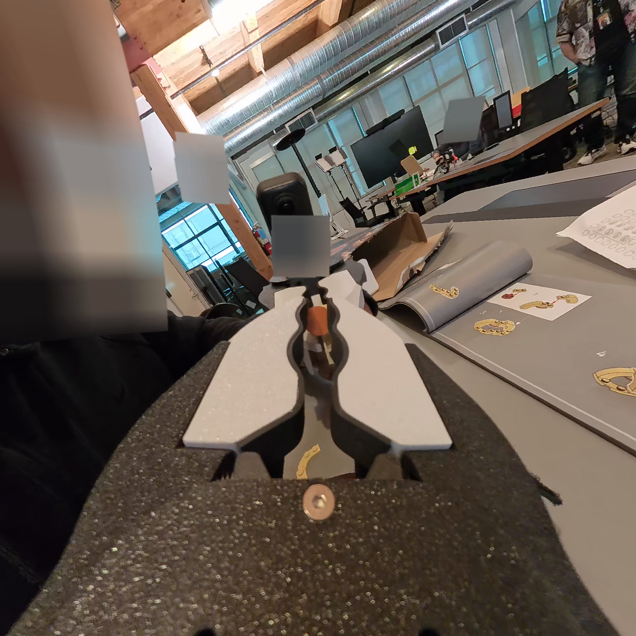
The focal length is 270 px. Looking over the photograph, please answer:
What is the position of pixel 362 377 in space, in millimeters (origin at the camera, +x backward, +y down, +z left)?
(-82, 18, -14)

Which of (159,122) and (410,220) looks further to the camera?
(159,122)

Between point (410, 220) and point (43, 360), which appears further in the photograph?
point (410, 220)

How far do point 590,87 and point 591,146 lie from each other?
1.989 ft

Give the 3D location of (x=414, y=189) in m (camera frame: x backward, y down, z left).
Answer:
(-3.165, -1.526, -1.149)

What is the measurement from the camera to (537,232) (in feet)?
1.196

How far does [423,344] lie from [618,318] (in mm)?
140

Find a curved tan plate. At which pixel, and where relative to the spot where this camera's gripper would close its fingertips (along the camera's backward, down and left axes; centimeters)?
(307,461), offset (-7.6, 12.8, 0.8)

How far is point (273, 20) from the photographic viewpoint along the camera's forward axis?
3.500 m

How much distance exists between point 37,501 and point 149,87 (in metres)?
3.554

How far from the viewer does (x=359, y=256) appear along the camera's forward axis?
634mm

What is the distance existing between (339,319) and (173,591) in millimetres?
86

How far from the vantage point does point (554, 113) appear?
2.274 metres

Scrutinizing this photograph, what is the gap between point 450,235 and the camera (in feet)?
1.775

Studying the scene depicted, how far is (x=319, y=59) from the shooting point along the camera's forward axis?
3965 mm

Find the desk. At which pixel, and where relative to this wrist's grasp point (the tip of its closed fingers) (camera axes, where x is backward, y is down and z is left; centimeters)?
(494,399), offset (-4.3, 6.6, -12.3)

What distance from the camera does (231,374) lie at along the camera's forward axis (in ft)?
0.267

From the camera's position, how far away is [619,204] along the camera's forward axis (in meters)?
0.264

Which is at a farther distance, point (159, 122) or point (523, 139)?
point (159, 122)
